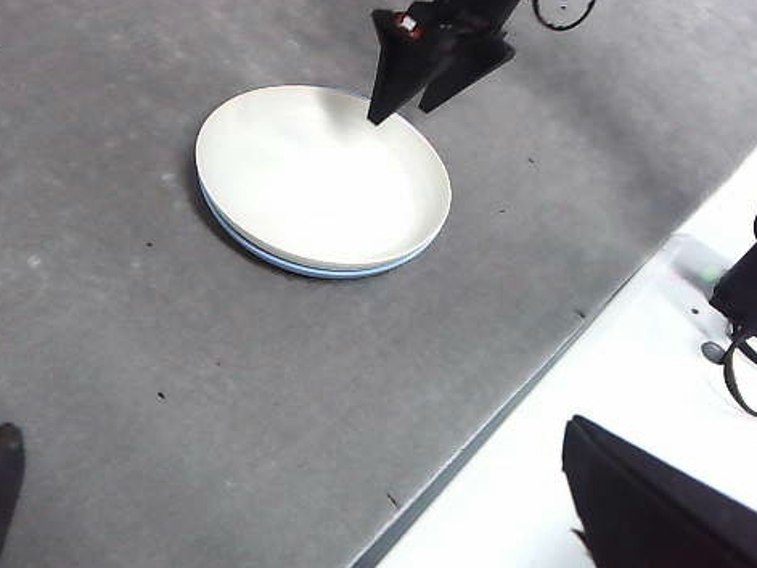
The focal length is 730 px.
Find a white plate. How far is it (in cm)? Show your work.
Position in the image: (328, 190)
Edge pixels: (196, 144), (447, 211)
Size in pixels = √((447 − 196)² + (211 − 144)²) = 260 px
True size ≈ 20.1 cm
Distance from the camera = focal length × true size ÷ size in pixels = 730 × 20.1 ÷ 260 = 56.4 cm
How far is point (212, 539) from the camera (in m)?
0.419
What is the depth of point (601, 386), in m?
0.520
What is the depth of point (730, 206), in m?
0.651
